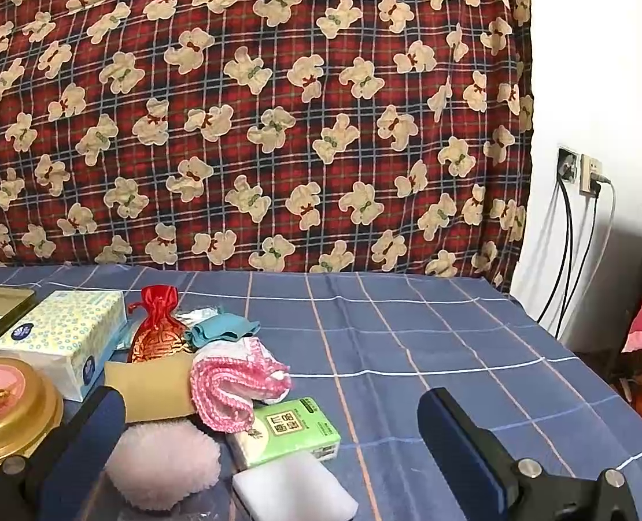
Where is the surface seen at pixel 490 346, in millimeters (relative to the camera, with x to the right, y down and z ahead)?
(215, 102, 401)

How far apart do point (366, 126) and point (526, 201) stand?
13.16 inches

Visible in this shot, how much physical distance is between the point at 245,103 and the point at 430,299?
1.337 feet

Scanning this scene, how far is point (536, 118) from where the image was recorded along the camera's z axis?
59.8 cm

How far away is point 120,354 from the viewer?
302 millimetres

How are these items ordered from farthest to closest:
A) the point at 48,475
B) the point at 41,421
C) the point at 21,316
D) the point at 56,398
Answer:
the point at 21,316 → the point at 56,398 → the point at 41,421 → the point at 48,475

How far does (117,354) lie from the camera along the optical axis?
0.994 ft

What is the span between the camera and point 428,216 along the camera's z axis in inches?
23.89

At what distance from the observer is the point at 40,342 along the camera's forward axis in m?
0.216

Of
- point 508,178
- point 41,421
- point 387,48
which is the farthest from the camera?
point 508,178

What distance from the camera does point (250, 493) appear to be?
0.162 m

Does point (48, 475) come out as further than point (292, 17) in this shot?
No

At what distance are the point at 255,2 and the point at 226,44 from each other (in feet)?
0.274

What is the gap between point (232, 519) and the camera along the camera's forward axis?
16.1 cm

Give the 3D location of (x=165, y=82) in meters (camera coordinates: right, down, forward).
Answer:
(-0.221, -0.272, 0.446)

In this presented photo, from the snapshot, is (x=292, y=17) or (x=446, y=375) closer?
(x=446, y=375)

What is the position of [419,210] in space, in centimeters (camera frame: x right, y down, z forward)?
(17.2, -8.8, 60.2)

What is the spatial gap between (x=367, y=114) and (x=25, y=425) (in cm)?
57.6

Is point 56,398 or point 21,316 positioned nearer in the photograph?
point 56,398

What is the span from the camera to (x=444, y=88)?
52.8 cm

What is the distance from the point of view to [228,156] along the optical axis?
0.513 m

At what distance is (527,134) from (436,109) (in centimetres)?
19.1

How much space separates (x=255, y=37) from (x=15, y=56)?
1.416 feet
